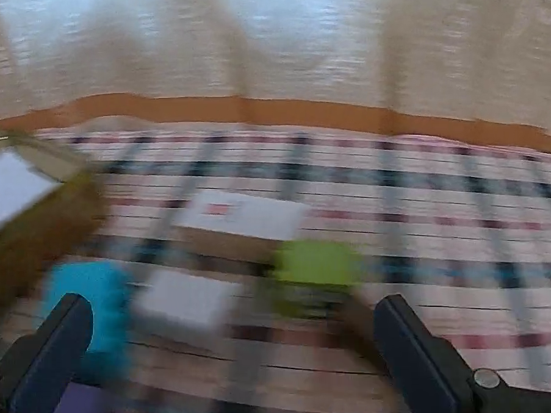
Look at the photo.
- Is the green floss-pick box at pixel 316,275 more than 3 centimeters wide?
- Yep
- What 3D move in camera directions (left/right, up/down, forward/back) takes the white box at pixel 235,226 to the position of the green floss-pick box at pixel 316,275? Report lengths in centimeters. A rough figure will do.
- Right 4 centimeters, down 2 centimeters and back 5 centimeters
